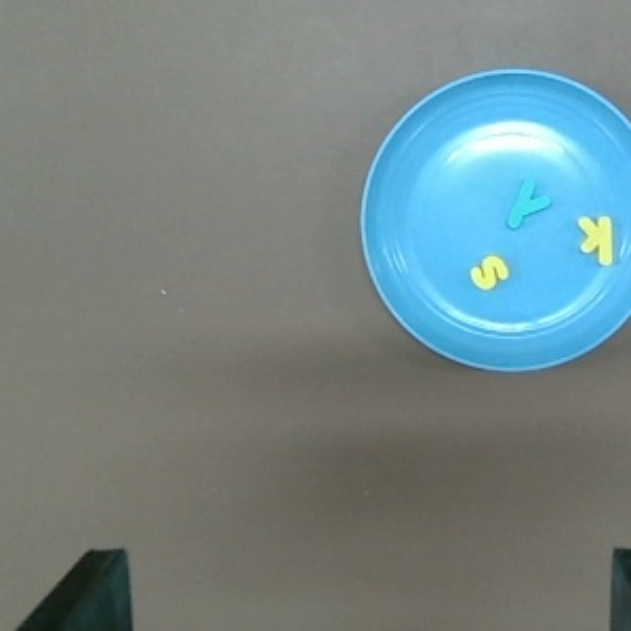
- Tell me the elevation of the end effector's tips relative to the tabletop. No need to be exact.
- 0.40 m.
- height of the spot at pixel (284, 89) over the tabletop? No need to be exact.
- 0.00 m.
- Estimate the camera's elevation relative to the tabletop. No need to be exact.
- 0.56 m.
